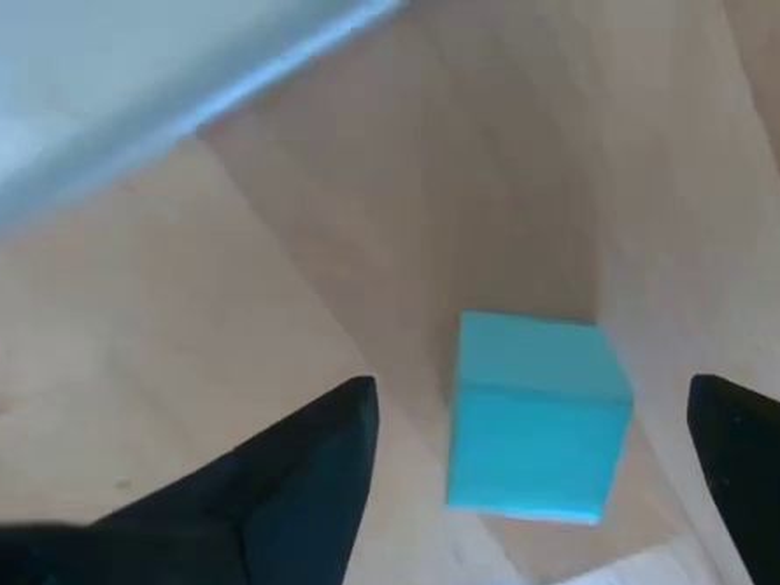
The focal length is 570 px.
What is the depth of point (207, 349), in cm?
12.5
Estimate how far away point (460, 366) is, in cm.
10.0
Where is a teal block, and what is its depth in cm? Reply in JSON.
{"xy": [540, 393], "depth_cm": 9.6}
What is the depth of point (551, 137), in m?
0.105
